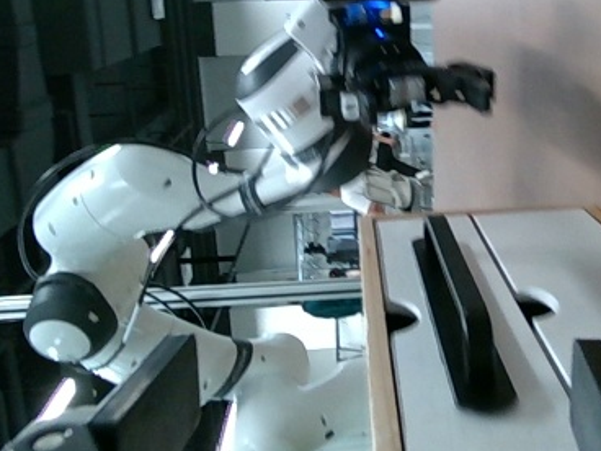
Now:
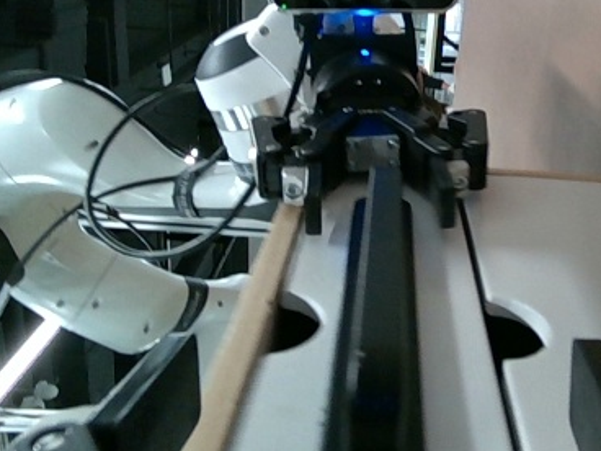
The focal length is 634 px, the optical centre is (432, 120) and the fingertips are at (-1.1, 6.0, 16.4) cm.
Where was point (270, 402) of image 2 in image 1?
[405, 355]
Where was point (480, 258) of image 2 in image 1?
[505, 268]
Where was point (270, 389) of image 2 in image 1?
[404, 349]
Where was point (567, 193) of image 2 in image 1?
[552, 219]
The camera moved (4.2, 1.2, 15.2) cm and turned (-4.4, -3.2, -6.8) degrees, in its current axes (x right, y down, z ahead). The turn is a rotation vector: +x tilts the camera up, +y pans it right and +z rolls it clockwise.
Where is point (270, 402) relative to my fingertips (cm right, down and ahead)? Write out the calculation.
Match in image 1: (405, 355)
Lens distortion: small
Corrected for the turn = (405, 355) rotated by (4.4, 3.2, 6.8) degrees = (417, 298)
Shift in x = 417 - 270 = 147 px
Pixels from centre = 417 - 432 = -15 px
Depth = (focal length * move right - pixels from centre * move ahead) / shift = (634 * 4.2 - (-15) * 15.2) / 147 = (2662.8 - (-228)) / 147 = 2890.8 / 147 = 19.7 cm
Right of the camera ≈ -5.1 cm
Down from the camera ≈ 8.9 cm
From the fingertips = (right, down, depth) - fingertips = (-5.1, 8.9, 19.7) - (-1.1, 6.0, 16.4) = (-4.0, 2.9, 3.3) cm
Between the fingers? no
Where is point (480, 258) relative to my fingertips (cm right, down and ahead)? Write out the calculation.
Match in image 1: (505, 268)
Lens distortion: small
Corrected for the turn = (505, 268) rotated by (4.4, 3.2, 6.8) degrees = (525, 228)
Shift in x = 525 - 480 = 45 px
Pixels from centre = 525 - 432 = 93 px
Depth = (focal length * move right - pixels from centre * move ahead) / shift = (634 * 4.2 - 93 * 15.2) / 45 = (2662.8 - 1413.6) / 45 = 1249.2 / 45 = 27.8 cm
Right of the camera = (x - centre x) * depth / focal length = (480 - 432) * 27.8 / 634 = 2.1 cm
Down from the camera = (y - centre y) * depth / focal length = (258 - 120) * 27.8 / 634 = 6.1 cm
From the fingertips = (right, down, depth) - fingertips = (2.1, 6.1, 27.8) - (-1.1, 6.0, 16.4) = (3.2, 0.1, 11.4) cm
Between the fingers? no
